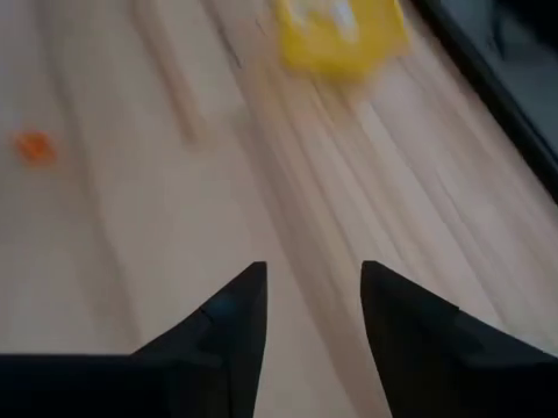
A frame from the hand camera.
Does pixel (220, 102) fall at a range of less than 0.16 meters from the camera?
No

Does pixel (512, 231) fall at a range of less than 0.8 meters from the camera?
Yes

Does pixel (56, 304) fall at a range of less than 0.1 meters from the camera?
No

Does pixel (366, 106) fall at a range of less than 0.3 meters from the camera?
No

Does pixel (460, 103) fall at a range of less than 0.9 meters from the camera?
Yes

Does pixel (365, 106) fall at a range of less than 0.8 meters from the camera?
Yes

